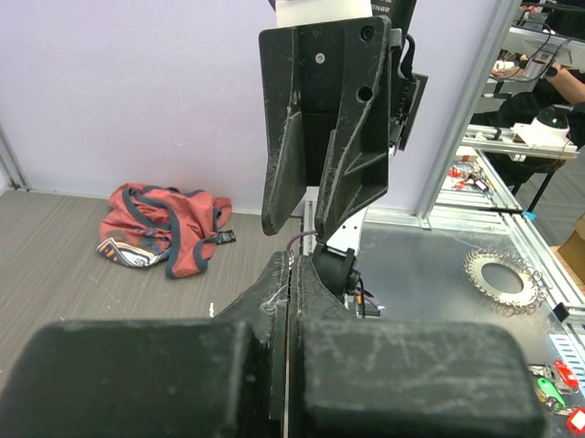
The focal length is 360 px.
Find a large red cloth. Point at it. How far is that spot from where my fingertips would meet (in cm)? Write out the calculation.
Where the fingertips would meet: at (287, 261), depth ≈ 14.9 cm
Large red cloth: at (155, 224), depth ≈ 73.9 cm
Forward = object depth − fingertip depth = 73.9 − 14.9 = 59.0 cm
Right of the fingertips ≈ -28.0 cm
Down from the fingertips ≈ -1.0 cm
Distance = √(forward² + right² + down²) = √(59.0² + (-28.0)² + (-1.0)²) = 65.3 cm
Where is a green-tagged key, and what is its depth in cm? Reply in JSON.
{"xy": [547, 387], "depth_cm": 57.7}
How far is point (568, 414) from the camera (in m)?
0.545
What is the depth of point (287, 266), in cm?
12.5
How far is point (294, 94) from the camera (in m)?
0.206
